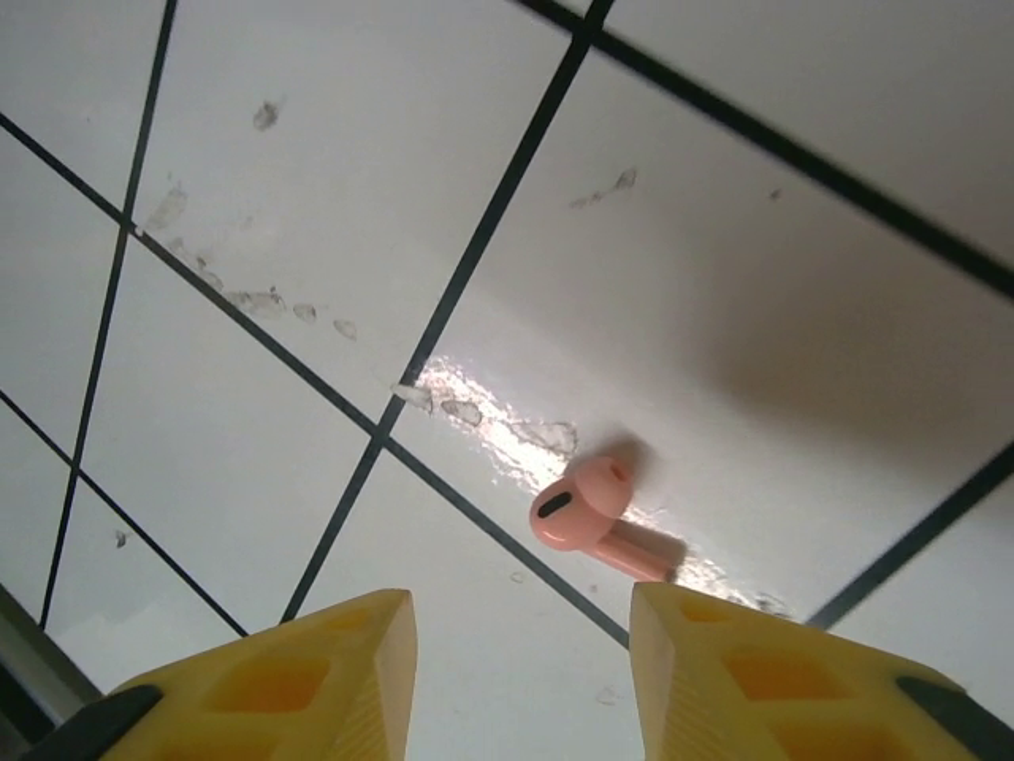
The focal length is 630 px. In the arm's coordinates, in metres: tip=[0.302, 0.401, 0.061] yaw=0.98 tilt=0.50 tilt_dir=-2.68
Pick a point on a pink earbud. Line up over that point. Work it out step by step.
Pink earbud: pixel (575, 514)
Where the gripper would land: (597, 521)
Gap right in the image ≈ -0.003 m
Gap up in the image ≈ 0.001 m
Image right, in the arm's axes = (cos(yaw), sin(yaw)) = (cos(0.98), sin(0.98)) = (0.557, 0.830)
Image up, in the arm's axes = (-sin(yaw), cos(yaw)) = (-0.830, 0.557)
Move = gap right × image right + gap up × image up = -0.003 × (0.557, 0.830) + 0.001 × (-0.830, 0.557) = (-0.003, -0.002) m
Target = tip + move = (0.302, 0.401) + (-0.003, -0.002) = (0.299, 0.399) m
Length of the move = √((-0.003)² + (-0.002)²) = 0.004 m
Lined up before moving (within 0.02 m)? 0.004 < 0.02, so yes
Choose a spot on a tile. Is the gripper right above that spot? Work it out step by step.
Tile: pixel (504, 649)
Where the gripper would land: (597, 521)
Gap right in the image ≈ -0.028 m
Gap up in the image ≈ -0.045 m
Image right, in the arm's axes = (cos(yaw), sin(yaw)) = (cos(0.98), sin(0.98)) = (0.557, 0.830)
Image up, in the arm's axes = (-sin(yaw), cos(yaw)) = (-0.830, 0.557)
Move = gap right × image right + gap up × image up = -0.028 × (0.557, 0.830) + (-0.045) × (-0.830, 0.557) = (0.022, -0.048) m
Target = tip + move = (0.302, 0.401) + (0.022, -0.048) = (0.324, 0.353) m
Length of the move = √(0.022² + (-0.048)²) = 0.053 m
Lined up (within 0.02 m)? 0.053 ≥ 0.02, so no
